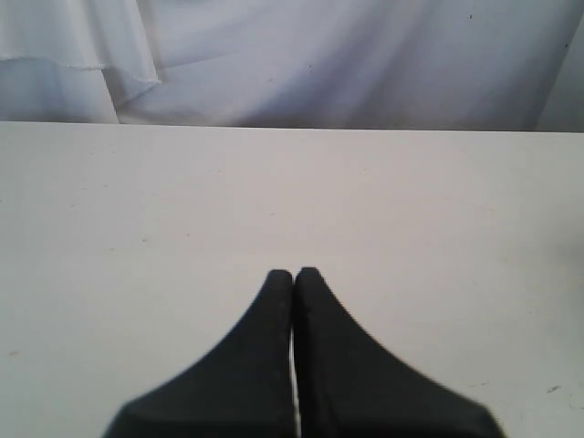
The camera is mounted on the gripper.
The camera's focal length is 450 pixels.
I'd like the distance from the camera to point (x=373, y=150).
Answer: 62.7 cm
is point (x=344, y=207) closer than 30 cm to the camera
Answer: no
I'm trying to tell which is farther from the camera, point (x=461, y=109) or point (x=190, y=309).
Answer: point (x=461, y=109)
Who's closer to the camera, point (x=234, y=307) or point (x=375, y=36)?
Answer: point (x=234, y=307)
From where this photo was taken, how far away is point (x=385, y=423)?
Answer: 5.1 cm
